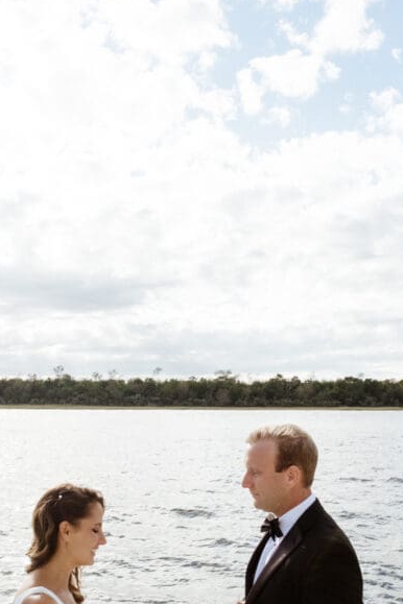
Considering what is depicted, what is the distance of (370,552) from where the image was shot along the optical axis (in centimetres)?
1457

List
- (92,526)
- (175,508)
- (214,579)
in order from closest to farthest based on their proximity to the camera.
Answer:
(92,526)
(214,579)
(175,508)

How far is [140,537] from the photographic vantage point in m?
16.1

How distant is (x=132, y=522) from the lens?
60.1 ft

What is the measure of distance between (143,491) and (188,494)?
1.85 m

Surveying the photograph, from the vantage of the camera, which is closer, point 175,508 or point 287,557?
point 287,557

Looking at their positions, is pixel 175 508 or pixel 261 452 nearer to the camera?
pixel 261 452

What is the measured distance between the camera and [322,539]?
1.69 m

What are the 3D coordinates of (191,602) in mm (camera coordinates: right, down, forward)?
(-131, 4060, 10560)

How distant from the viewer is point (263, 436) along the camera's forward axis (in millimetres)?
1817

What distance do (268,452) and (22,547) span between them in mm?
15382

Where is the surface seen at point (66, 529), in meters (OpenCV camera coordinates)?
(-0.29, 0.49, 1.69)

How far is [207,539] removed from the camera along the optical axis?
52.1 ft

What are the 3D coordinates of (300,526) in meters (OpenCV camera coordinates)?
(0.22, 0.50, 1.77)

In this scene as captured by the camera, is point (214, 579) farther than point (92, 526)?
Yes

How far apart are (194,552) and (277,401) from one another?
152ft

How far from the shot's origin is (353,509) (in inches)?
807

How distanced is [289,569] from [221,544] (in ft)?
47.4

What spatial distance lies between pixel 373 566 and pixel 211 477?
15860mm

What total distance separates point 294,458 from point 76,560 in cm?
53

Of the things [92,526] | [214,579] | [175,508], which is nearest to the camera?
[92,526]

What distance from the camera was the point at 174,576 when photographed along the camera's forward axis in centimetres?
1235

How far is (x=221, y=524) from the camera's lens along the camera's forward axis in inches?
713
